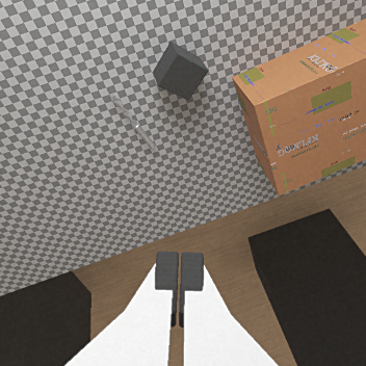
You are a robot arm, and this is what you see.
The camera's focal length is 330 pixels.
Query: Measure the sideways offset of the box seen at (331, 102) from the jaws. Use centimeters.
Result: 15.4 centimeters to the right
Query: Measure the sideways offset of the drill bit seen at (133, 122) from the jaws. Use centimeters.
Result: 6.4 centimeters to the left
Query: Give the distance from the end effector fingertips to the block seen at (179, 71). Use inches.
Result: 9.5 inches
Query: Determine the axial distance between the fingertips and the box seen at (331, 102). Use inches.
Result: 9.9 inches
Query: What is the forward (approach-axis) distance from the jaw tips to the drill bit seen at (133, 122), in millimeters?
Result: 273 millimeters
